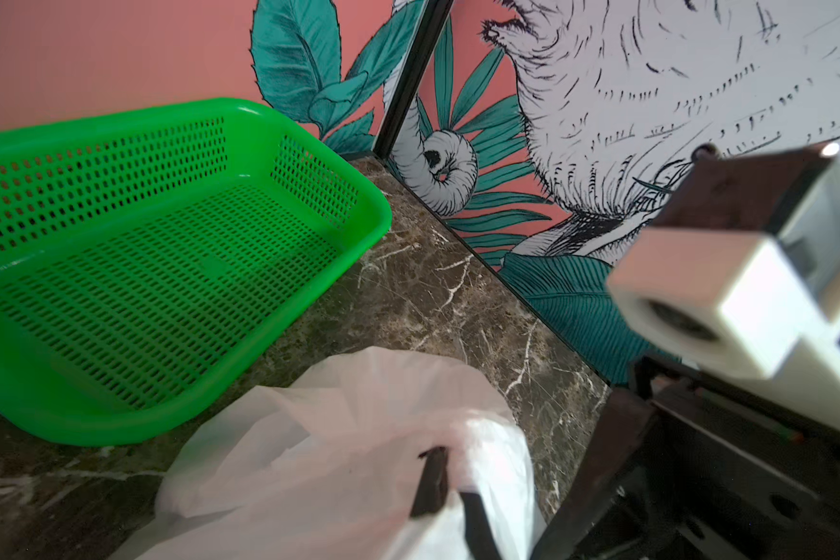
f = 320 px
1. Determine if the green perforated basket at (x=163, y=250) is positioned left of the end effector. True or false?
True.
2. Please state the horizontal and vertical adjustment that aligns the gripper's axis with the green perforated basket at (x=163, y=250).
311 millimetres to the left, then 48 millimetres down.
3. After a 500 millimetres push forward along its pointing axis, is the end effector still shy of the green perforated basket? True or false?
False.
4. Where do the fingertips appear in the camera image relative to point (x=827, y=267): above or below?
Below.
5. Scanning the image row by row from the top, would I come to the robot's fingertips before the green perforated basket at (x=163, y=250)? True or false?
False.
